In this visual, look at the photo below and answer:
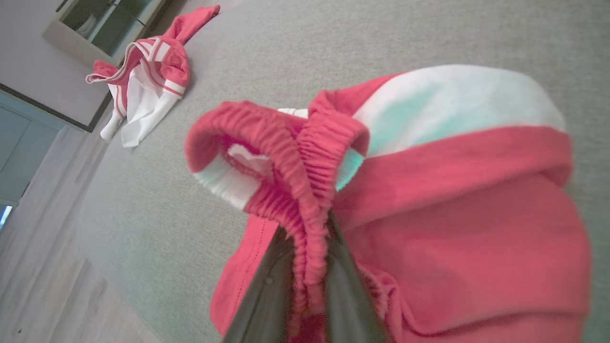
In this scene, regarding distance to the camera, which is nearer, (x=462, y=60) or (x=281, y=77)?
(x=462, y=60)

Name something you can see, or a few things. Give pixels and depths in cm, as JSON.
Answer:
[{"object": "waistband", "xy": [305, 210], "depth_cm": 7.5}]

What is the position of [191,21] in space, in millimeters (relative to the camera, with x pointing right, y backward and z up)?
(-213, -429, 318)

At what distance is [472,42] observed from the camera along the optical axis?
0.463 feet

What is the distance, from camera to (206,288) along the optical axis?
0.637 ft

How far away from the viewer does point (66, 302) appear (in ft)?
3.71

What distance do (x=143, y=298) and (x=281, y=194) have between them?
0.26 meters

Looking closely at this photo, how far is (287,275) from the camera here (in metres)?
0.07

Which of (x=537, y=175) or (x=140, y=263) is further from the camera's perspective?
(x=140, y=263)

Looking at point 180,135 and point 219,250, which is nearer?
point 219,250

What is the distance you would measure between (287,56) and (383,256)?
20.7 centimetres

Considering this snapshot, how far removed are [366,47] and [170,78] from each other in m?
0.25

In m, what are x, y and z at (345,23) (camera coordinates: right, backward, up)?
(0.036, -0.204, 0.148)

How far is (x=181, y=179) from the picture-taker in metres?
0.25

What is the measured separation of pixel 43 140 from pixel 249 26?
3.07m

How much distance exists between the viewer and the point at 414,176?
0.10 meters

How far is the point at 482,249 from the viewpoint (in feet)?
0.31

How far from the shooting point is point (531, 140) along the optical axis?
88 mm
